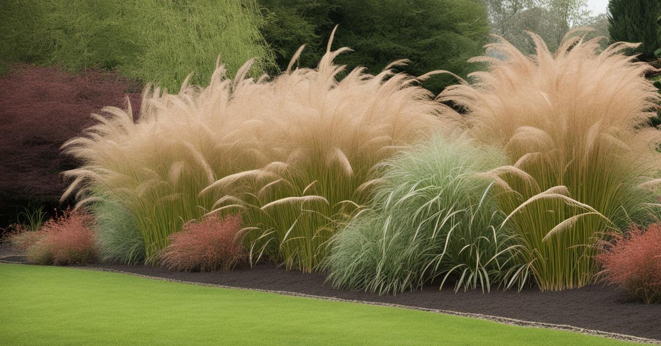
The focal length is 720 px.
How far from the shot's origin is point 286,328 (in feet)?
17.0

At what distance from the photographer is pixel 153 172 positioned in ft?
30.9

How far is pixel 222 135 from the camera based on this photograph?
919 cm

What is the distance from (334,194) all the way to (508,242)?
2.27 meters

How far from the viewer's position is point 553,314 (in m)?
5.29

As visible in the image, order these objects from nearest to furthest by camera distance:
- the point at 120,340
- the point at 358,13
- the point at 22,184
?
the point at 120,340, the point at 22,184, the point at 358,13

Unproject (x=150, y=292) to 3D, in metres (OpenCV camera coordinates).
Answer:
(-1.81, 1.20, 7.26)

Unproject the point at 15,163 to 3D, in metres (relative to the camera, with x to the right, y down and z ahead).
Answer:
(-6.06, -0.19, 13.89)

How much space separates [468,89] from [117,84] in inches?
416

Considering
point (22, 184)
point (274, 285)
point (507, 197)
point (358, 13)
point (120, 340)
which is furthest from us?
point (358, 13)

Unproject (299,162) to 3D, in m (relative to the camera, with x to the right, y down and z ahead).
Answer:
(-0.35, -0.12, 8.19)

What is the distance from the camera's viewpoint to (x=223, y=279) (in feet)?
26.7

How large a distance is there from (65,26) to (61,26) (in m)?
0.21

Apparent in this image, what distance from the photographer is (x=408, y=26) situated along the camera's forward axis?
3044 cm

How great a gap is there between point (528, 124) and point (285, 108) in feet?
10.1

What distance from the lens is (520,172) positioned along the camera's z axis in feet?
18.7

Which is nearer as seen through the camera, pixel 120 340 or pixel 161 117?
pixel 120 340

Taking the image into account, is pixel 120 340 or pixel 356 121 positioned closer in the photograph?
pixel 120 340

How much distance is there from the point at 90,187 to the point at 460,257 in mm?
6593

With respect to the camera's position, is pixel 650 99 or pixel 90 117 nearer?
pixel 650 99

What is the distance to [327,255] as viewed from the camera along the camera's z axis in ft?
26.2

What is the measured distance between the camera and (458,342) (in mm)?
4605

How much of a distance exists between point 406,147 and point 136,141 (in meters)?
4.09
